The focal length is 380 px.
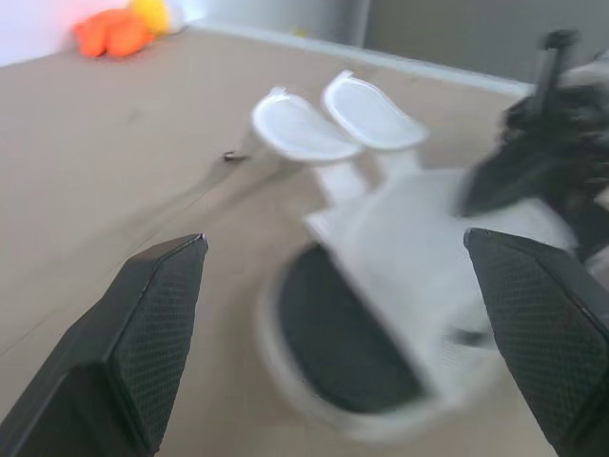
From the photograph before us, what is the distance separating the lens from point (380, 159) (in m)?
0.234

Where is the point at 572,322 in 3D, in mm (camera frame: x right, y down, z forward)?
(45, 16, 62)

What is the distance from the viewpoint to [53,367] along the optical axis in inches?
2.16

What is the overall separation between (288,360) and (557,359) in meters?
0.108

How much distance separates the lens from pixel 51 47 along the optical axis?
1.706ft

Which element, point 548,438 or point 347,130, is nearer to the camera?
point 548,438

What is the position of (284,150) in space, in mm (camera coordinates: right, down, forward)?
(-12, -46, 225)

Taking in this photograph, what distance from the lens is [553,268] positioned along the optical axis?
69 mm

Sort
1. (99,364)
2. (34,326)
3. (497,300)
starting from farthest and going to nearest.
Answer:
1. (34,326)
2. (497,300)
3. (99,364)

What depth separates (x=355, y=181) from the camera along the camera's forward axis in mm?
224

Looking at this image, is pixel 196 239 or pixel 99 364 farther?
pixel 196 239

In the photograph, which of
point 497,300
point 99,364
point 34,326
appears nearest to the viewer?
point 99,364

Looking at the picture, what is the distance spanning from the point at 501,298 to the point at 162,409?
0.248ft

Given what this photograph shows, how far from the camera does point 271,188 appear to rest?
30.8 centimetres

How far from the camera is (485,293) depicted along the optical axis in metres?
0.094

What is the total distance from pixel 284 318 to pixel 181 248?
94mm

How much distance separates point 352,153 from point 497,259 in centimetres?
15.0

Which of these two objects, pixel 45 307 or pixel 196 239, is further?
pixel 45 307

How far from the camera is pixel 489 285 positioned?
0.091m

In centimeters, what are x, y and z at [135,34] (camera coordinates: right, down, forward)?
(-25.3, -28.9, 55.6)

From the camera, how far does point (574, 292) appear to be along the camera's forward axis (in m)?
0.063

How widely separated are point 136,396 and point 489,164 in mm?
193
